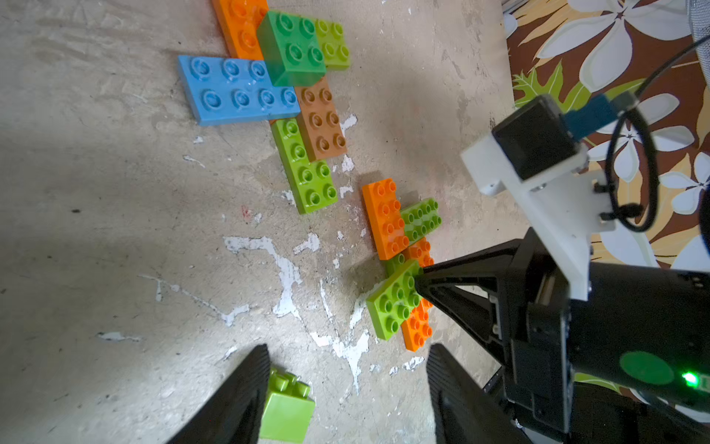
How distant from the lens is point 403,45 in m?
0.296

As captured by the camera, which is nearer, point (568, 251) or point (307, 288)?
point (568, 251)

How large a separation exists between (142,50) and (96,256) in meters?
0.102

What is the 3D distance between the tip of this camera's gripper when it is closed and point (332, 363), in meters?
0.112

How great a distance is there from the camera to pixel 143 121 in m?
0.130

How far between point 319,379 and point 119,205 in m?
0.160

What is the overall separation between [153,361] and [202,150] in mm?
107

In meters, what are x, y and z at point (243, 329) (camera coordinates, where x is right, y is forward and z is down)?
(-0.067, 0.153, 0.064)

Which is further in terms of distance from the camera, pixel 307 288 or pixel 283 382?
pixel 307 288

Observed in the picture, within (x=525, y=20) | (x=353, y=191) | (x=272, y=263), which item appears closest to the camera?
(x=272, y=263)

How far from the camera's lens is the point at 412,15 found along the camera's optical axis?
31.6 centimetres

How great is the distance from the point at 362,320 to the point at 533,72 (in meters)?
0.731

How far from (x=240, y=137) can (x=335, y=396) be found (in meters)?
0.190

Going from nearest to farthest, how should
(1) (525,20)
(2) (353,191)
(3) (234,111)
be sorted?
1. (3) (234,111)
2. (2) (353,191)
3. (1) (525,20)

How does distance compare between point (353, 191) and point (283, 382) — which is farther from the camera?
point (353, 191)

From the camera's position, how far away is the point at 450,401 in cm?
7.8

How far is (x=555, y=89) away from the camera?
58.5 cm

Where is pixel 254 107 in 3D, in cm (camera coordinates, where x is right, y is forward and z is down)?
(-5.9, 15.0, -6.2)

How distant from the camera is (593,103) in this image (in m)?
0.112

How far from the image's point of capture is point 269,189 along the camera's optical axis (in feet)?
0.563

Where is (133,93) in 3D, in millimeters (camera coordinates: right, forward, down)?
(-113, 128, -60)

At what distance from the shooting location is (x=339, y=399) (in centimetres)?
19.4

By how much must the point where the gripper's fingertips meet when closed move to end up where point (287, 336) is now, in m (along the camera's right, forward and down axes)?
(-0.044, 0.075, 0.026)

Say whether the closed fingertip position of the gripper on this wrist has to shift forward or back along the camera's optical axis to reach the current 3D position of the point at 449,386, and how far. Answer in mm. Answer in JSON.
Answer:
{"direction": "back", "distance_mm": 17}

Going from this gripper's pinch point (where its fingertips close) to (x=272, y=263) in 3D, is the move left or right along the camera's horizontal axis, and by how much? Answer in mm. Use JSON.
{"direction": "left", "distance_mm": 54}

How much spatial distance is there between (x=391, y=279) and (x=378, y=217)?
1.94 inches

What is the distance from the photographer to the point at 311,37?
6.28 inches
